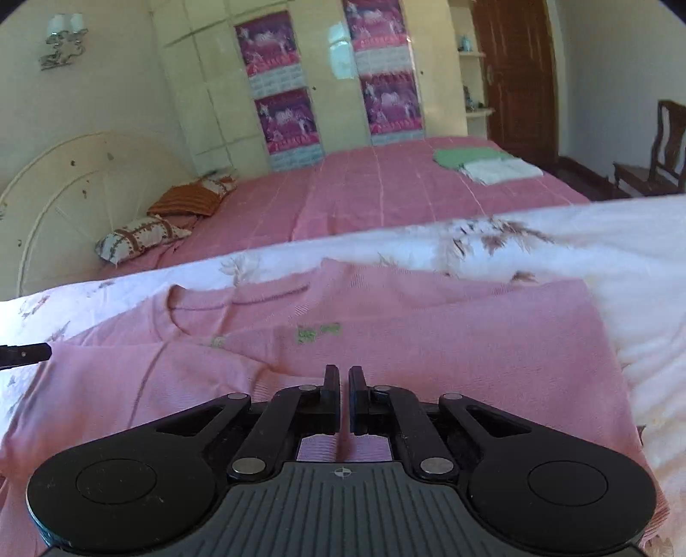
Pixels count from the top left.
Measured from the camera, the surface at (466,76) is 7 feet away.
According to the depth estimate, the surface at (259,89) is 6 feet from the camera.
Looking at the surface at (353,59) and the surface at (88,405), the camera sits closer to the surface at (88,405).
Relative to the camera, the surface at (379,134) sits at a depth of 7 feet.
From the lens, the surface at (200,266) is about 1 foot away.
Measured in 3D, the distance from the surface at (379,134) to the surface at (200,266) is 7 feet.
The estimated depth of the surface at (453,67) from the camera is 6 feet.
